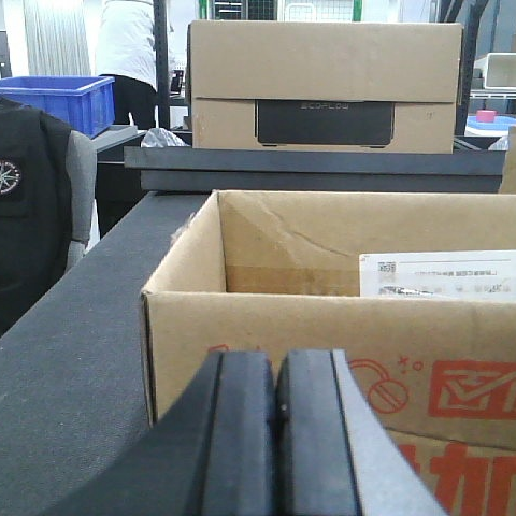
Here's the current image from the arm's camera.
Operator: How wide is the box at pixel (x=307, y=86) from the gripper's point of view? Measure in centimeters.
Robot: Approx. 21.4 cm
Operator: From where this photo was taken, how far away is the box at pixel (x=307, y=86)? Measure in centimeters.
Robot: Approx. 92.3 cm
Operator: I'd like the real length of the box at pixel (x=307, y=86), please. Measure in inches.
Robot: Approx. 18.2 in
